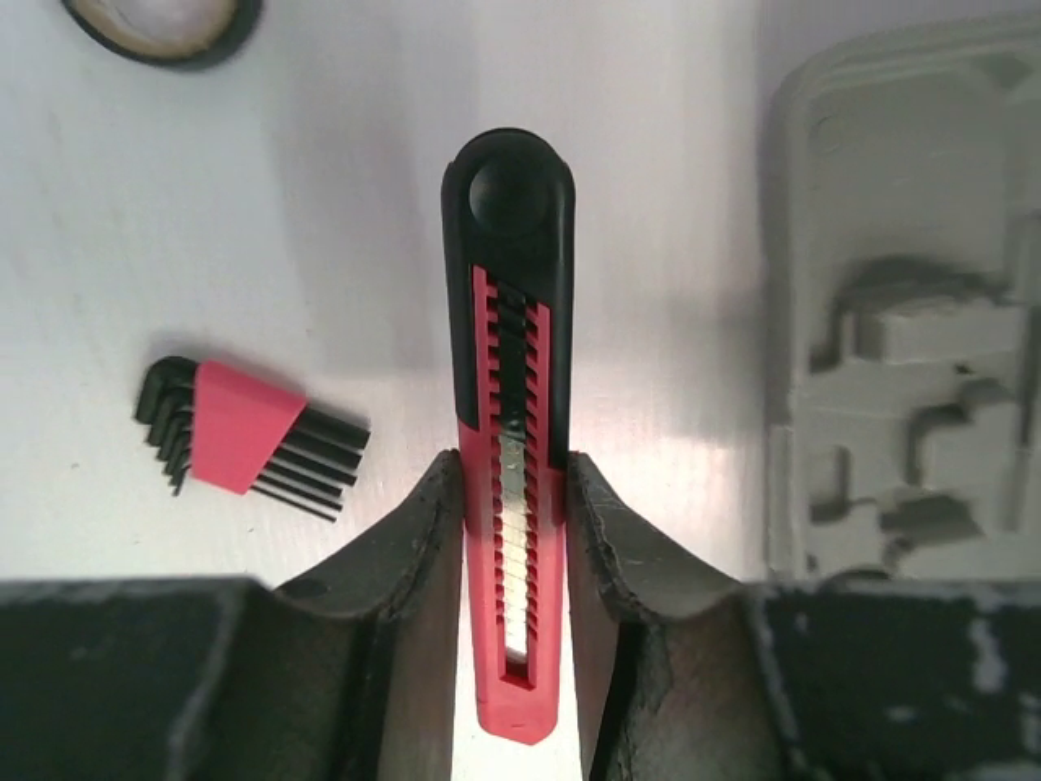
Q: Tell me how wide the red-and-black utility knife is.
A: around 22 mm
